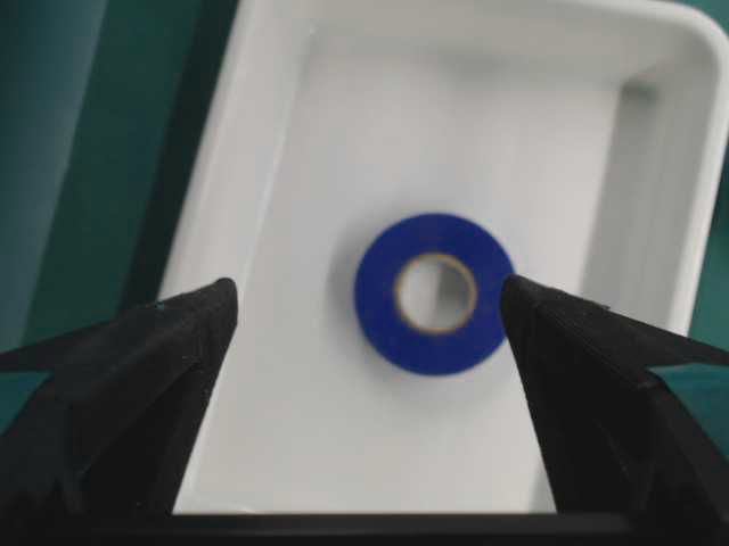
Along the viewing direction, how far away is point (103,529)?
3.5 inches

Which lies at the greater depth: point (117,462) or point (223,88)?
point (223,88)

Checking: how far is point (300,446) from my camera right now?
13.8 inches

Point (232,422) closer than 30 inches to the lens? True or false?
true

